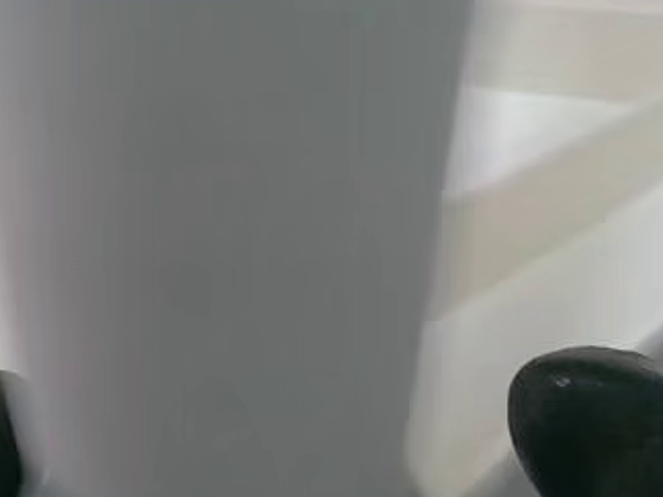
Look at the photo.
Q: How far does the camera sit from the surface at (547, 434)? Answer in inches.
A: Roughly 3 in.
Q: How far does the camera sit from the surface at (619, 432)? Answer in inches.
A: Roughly 3 in.
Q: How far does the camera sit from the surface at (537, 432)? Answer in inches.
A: Roughly 4 in.
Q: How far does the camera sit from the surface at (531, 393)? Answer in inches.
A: Roughly 4 in.
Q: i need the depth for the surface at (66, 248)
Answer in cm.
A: Roughly 6 cm from the viewpoint.
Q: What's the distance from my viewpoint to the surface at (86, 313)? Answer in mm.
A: Maybe 64 mm.
